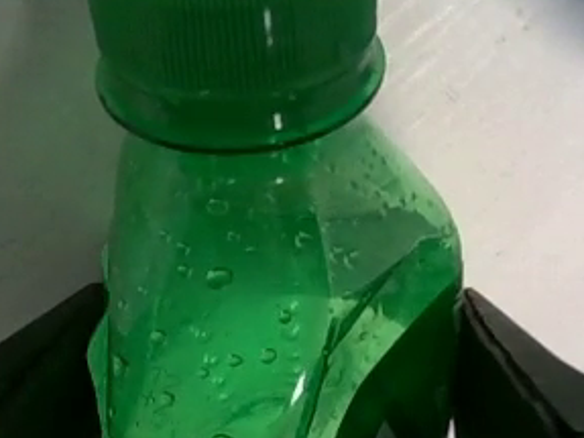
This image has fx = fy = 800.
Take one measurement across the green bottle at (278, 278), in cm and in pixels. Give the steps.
Real size ≈ 4.9 cm
Opposite edges: (108, 280), (460, 277)
Size in the image = sqrt((460 - 108)^2 + (280 - 277)^2) = 352 px
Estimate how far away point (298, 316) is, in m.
0.099
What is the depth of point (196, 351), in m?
0.099
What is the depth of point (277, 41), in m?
0.084
